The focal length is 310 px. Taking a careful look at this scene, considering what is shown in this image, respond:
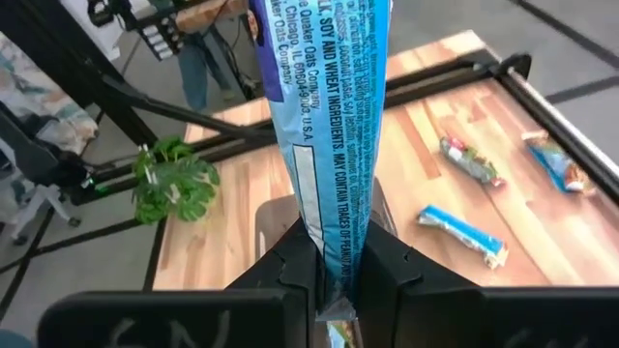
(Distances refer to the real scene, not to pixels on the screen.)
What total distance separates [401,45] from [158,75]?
7.604 ft

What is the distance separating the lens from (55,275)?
1.867 m

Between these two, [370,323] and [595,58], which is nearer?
[370,323]

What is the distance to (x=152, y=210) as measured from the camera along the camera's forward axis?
57.5 centimetres

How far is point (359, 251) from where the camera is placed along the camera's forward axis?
0.082 metres

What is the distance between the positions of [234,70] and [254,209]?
130.5cm

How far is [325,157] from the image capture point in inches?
2.88

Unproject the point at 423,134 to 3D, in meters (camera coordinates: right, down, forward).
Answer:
(0.220, -0.069, 0.597)

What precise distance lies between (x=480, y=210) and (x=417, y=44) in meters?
2.064

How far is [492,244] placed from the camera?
1.362 ft

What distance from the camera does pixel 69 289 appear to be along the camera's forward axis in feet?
5.771

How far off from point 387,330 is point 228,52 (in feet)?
5.864

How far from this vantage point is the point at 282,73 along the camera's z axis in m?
0.065

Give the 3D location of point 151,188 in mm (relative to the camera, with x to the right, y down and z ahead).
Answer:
(-288, 31, 580)

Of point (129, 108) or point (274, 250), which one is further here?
point (129, 108)

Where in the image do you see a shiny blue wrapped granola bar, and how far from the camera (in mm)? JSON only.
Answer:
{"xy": [329, 126], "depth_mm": 69}

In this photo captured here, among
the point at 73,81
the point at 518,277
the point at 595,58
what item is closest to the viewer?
the point at 518,277

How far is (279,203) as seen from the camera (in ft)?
1.649
